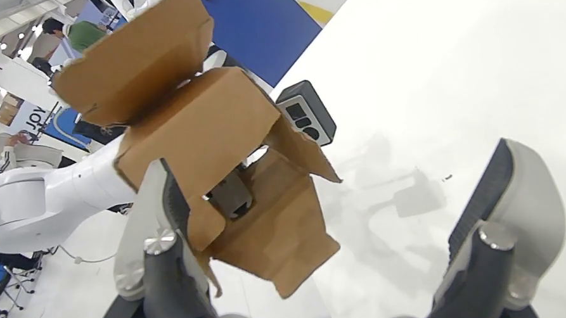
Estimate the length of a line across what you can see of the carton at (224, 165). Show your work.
Actual size ≈ 16.3 cm
Edges: (115, 31), (311, 272)
Size in the image = √((311 - 115)² + (272 - 31)²) = 311 px
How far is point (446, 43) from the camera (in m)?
0.444
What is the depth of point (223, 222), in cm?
18.2
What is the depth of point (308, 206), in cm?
19.5
